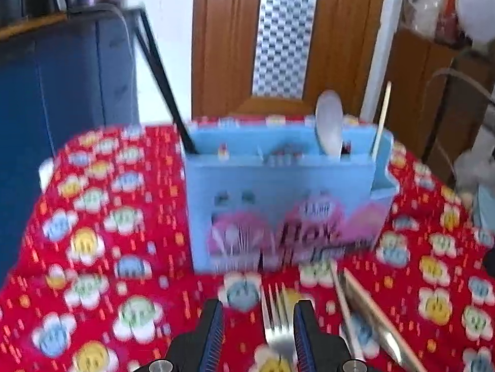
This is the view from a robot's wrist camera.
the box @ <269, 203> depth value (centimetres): 23.3
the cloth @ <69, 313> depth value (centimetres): 21.4
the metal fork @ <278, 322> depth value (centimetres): 23.5
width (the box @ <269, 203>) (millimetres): 124
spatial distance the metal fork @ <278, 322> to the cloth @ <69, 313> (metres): 0.170
